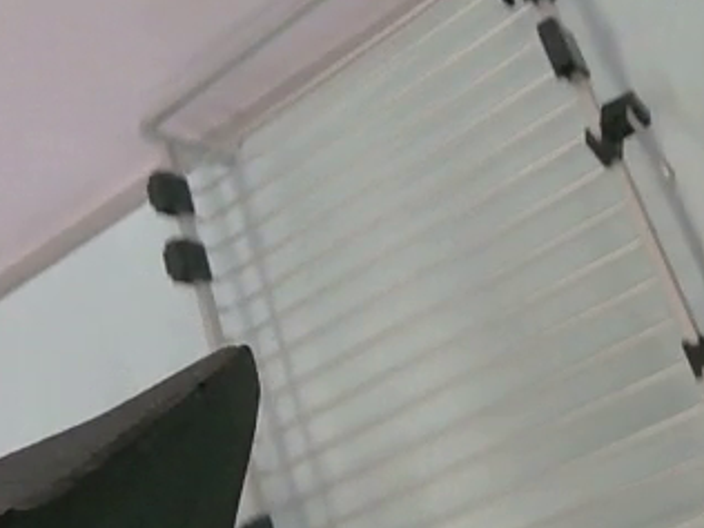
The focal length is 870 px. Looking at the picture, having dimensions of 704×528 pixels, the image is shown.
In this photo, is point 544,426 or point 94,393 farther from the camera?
point 94,393

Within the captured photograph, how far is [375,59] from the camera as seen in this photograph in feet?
2.102

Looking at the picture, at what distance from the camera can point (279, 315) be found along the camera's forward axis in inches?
25.98

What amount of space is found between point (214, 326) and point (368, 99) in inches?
7.63

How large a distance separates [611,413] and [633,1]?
0.253 meters

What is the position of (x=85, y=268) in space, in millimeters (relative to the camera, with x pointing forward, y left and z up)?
(812, 229, -4)

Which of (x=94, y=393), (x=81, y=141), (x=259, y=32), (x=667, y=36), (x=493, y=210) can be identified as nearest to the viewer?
(x=667, y=36)

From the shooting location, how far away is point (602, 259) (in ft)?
1.668

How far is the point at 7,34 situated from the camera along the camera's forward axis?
22.99 inches

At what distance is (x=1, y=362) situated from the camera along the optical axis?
87.0 cm

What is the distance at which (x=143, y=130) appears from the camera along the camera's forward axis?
69.0 centimetres

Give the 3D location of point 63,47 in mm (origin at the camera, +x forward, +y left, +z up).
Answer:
(607, 186, 141)

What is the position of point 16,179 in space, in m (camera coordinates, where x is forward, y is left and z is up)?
(0.738, 0.260, 0.067)

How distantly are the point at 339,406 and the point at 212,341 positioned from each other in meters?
0.097

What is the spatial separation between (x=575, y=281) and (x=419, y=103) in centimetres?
17.6

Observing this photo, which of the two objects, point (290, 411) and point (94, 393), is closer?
point (290, 411)

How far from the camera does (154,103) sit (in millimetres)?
684

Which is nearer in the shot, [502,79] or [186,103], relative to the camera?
[502,79]

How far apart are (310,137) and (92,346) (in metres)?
0.280

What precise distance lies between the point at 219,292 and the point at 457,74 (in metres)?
0.255

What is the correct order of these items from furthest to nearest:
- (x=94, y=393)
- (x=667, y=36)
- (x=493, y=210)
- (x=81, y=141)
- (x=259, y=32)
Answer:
(x=94, y=393), (x=81, y=141), (x=259, y=32), (x=493, y=210), (x=667, y=36)

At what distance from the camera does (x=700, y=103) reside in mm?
484

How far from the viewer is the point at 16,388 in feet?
2.777
